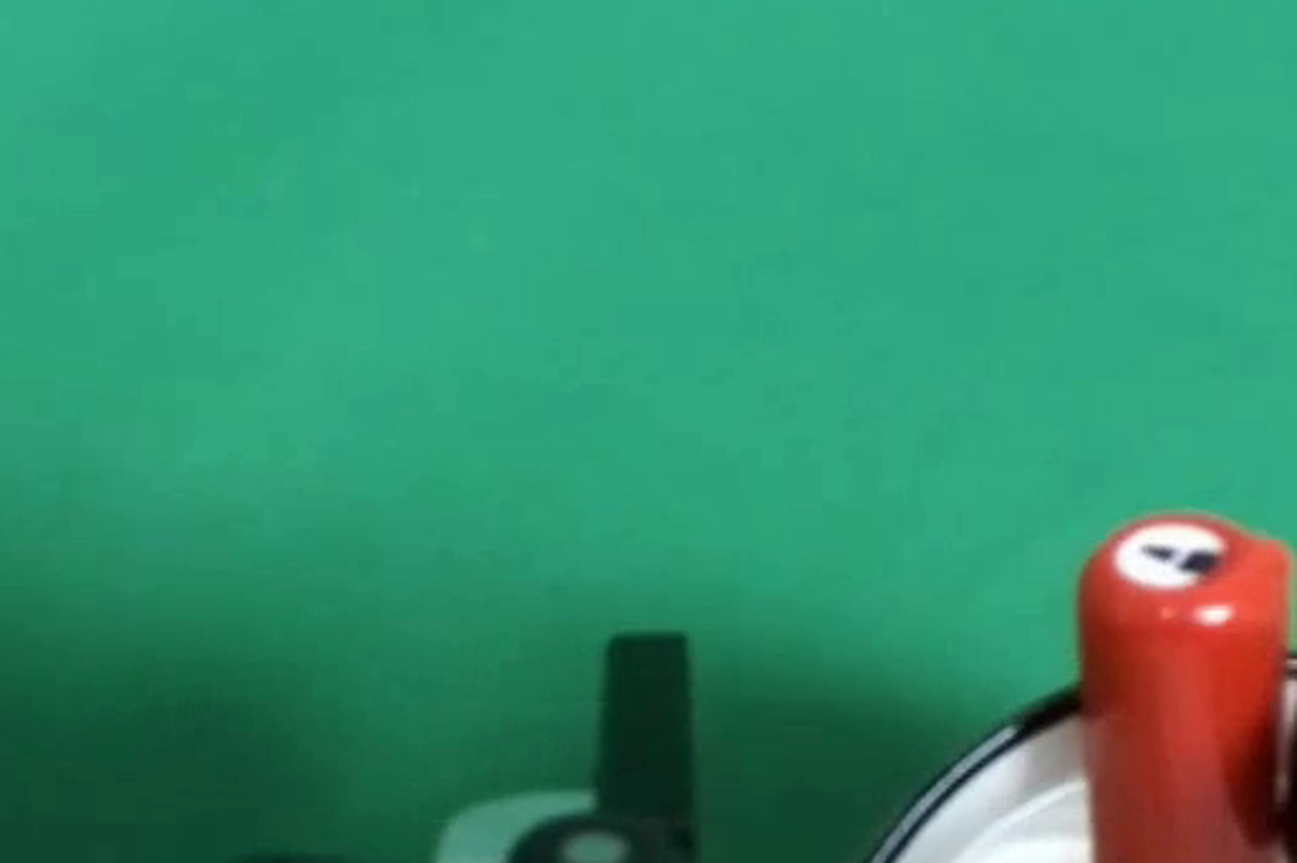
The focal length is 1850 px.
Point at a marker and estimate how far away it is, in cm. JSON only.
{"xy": [1189, 725], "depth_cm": 16.2}
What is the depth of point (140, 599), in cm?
26.1
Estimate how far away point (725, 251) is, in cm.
28.0
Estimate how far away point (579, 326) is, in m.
0.28
